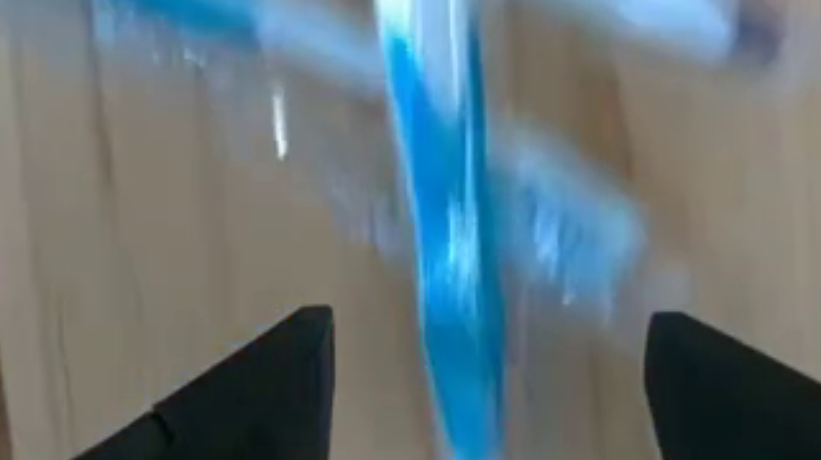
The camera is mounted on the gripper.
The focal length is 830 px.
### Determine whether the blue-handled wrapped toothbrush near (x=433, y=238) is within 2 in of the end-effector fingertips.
yes

